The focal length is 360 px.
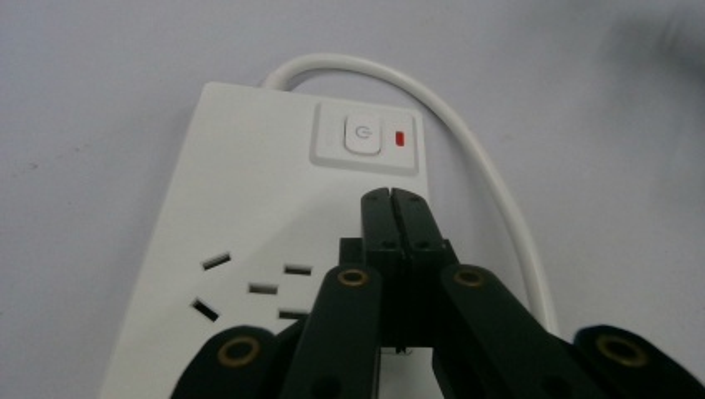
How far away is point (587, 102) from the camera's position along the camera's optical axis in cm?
19.9

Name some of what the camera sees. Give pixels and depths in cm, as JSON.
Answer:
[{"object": "strip", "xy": [250, 192], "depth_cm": 11.4}, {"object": "red indicator", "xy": [399, 138], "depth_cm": 13.2}, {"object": "switch button", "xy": [361, 135], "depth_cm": 12.9}]

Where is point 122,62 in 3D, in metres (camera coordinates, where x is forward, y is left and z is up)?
(0.162, 0.105, 0.062)

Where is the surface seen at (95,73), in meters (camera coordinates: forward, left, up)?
(0.157, 0.113, 0.055)

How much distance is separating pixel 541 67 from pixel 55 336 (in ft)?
0.825

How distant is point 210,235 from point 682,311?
18.3 centimetres

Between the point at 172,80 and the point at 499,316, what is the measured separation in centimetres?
16.4

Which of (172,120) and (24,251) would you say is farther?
(172,120)

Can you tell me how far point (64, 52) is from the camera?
16.0cm

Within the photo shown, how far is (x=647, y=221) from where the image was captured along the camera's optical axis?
16.5 centimetres

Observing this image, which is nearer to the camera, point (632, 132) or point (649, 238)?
point (649, 238)

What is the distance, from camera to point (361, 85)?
0.582 ft

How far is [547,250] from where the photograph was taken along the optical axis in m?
0.150

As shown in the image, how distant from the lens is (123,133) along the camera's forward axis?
0.145 meters

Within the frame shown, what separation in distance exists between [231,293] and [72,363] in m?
0.055

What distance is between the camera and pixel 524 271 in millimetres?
118

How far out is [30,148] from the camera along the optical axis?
0.136m
